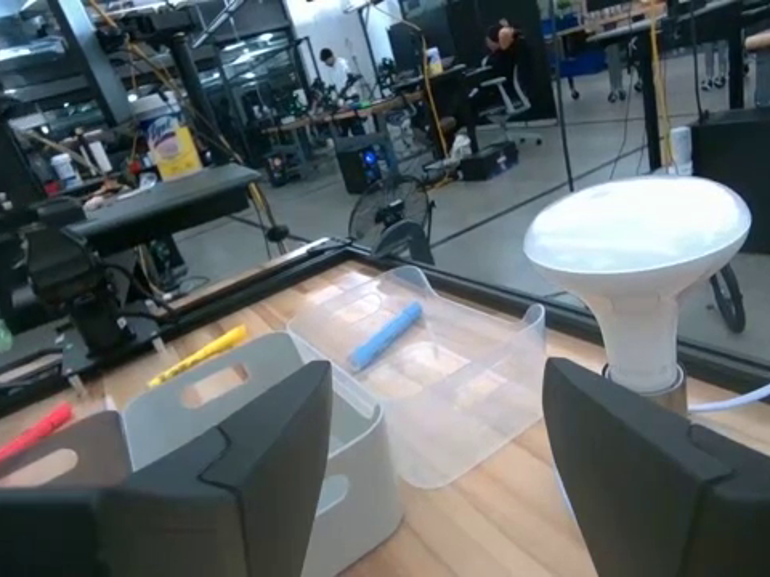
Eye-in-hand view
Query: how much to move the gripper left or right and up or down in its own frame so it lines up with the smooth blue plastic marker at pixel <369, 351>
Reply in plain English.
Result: The in-plane displacement from the gripper axis to the smooth blue plastic marker at pixel <369, 351> amounts to 3.7 cm left and 18.5 cm down.
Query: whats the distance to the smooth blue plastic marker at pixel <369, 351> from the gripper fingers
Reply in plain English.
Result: Measured from the fingertips, the smooth blue plastic marker at pixel <369, 351> is 41.7 cm away.
